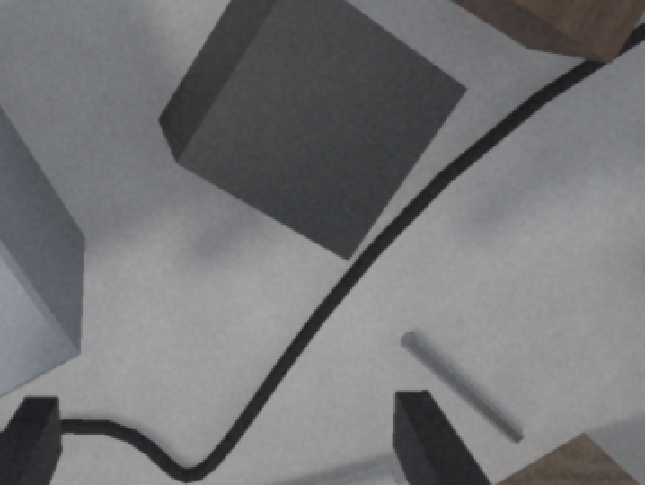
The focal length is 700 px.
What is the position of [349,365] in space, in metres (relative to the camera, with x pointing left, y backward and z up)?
(-0.007, -0.205, -0.035)

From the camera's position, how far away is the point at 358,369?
0.678 ft

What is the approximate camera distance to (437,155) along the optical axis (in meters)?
0.19

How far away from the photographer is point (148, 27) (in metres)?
0.15

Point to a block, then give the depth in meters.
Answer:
(306, 108), 0.130 meters

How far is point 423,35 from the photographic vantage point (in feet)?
0.58

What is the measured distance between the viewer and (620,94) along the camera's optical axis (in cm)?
19.9

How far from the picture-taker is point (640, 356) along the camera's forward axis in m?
0.24

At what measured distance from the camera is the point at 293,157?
0.13m

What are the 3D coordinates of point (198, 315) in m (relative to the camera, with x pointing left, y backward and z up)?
(0.033, -0.185, -0.019)

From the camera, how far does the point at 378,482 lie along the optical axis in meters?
0.21

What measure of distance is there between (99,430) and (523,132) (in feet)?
0.46
